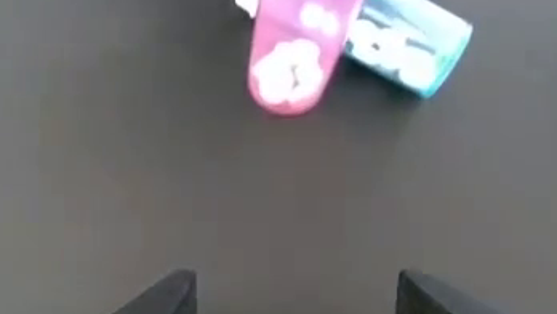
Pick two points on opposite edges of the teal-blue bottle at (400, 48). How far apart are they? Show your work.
Real span ≈ 2.5 cm
Endpoints: (384, 78), (427, 0)
Span in the image = √((427 − 384)² + (78 − 0)²) = 89 px
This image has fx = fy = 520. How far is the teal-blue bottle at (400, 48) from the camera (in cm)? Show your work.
Distance = focal length × real span ÷ span in the image = 520 × 2.5 ÷ 89 = 14.6 cm
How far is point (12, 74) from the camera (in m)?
0.146
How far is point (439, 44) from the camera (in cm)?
14.2
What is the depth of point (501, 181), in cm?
14.9
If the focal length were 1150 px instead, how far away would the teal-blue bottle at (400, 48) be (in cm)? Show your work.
Distance = focal length × real span ÷ span in the image = 1150 × 2.5 ÷ 89 = 32.3 cm
